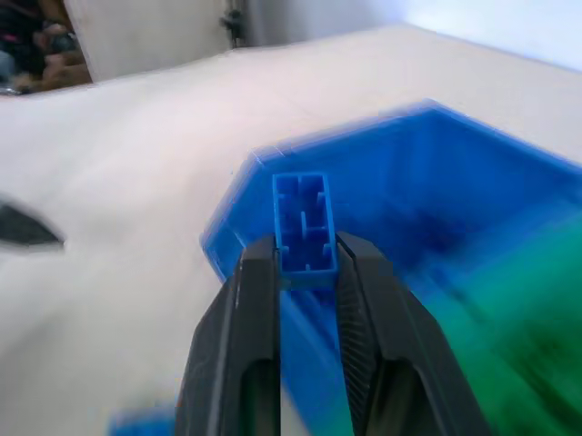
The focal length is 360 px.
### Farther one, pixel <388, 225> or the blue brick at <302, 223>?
pixel <388, 225>

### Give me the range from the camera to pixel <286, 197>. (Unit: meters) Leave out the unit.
0.104

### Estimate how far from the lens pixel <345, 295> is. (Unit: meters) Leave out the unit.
0.080

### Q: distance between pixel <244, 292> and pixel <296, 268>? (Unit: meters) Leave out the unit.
0.027

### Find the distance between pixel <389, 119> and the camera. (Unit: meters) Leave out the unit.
0.231

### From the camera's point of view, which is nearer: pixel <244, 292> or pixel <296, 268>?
pixel <244, 292>

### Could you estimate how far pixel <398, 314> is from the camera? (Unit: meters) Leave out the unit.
0.065

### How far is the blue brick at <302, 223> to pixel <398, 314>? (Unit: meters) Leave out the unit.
0.040

